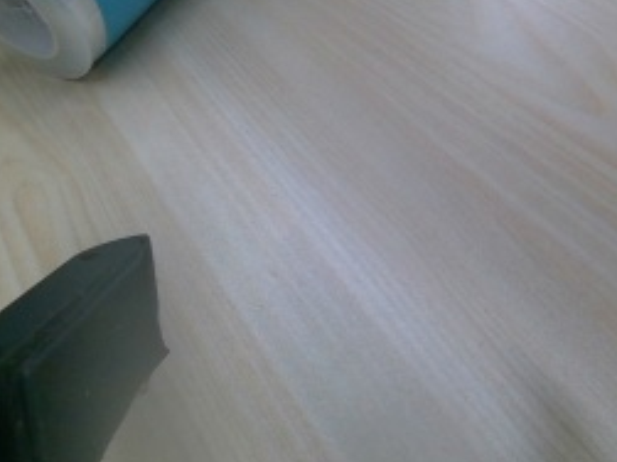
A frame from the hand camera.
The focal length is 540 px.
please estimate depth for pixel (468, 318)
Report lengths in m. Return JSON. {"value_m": 0.138}
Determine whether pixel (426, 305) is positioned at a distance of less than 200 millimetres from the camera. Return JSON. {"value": true}
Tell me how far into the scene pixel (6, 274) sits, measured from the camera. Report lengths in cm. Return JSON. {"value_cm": 16.1}
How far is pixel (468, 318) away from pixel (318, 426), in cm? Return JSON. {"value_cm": 4.7}
